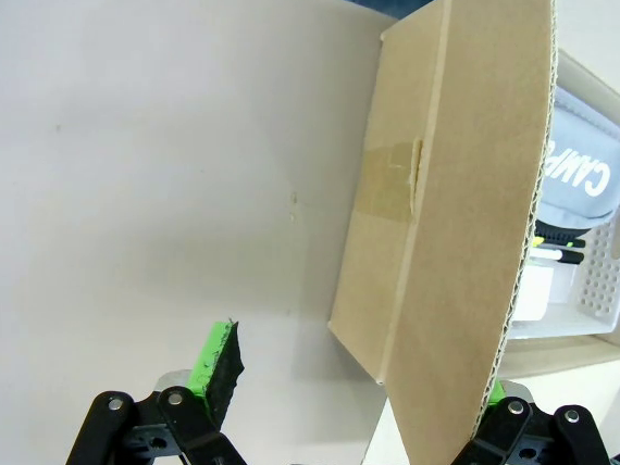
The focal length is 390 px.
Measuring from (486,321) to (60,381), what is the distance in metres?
0.322

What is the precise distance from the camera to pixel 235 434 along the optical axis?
316 mm

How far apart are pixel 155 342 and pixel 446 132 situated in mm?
255

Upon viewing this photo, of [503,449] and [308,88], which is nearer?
[503,449]

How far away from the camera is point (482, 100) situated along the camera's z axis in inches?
5.15

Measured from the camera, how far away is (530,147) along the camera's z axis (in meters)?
0.097

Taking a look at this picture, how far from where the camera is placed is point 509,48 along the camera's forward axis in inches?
4.40

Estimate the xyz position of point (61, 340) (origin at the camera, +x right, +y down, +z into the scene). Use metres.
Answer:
(-0.199, 0.085, 0.265)

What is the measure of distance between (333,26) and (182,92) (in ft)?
0.423

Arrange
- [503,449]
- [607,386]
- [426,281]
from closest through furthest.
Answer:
1. [503,449]
2. [426,281]
3. [607,386]

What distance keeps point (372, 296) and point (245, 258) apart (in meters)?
0.105

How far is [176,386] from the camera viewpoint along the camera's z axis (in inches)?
3.80

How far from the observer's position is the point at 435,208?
0.165m

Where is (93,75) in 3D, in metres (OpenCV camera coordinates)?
(-0.160, -0.115, 0.245)

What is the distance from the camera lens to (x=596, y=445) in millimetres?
69

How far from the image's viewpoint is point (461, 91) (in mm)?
151

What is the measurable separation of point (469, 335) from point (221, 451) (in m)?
0.083

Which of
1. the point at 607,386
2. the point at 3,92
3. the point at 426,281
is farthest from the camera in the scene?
the point at 607,386

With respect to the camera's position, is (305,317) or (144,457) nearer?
(144,457)

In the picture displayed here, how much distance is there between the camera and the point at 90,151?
254 millimetres

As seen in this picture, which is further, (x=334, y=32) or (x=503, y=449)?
(x=334, y=32)

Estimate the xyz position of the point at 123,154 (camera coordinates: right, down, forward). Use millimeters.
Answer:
(-135, -56, 261)

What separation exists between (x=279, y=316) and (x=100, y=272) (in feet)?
0.473
